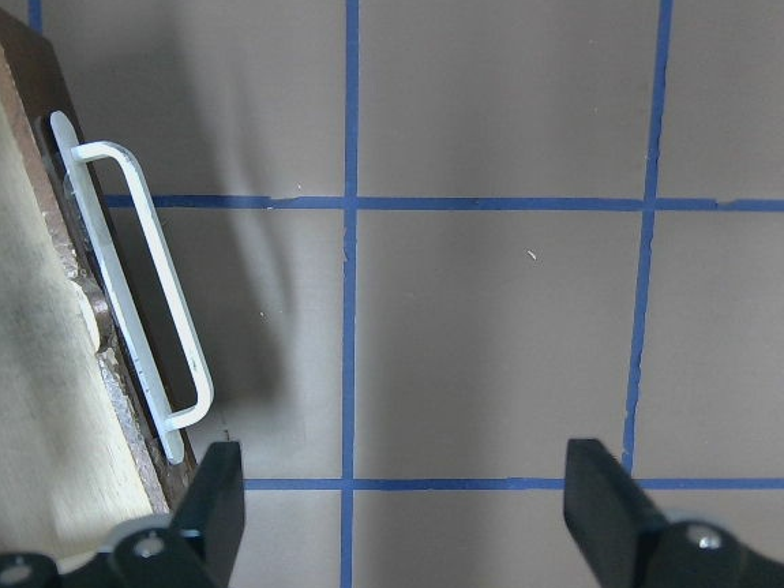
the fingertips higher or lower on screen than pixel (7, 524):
higher
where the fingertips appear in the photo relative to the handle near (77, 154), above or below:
below
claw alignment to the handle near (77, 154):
left 6.7 inches; up 3.2 inches
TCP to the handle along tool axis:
8.1 inches
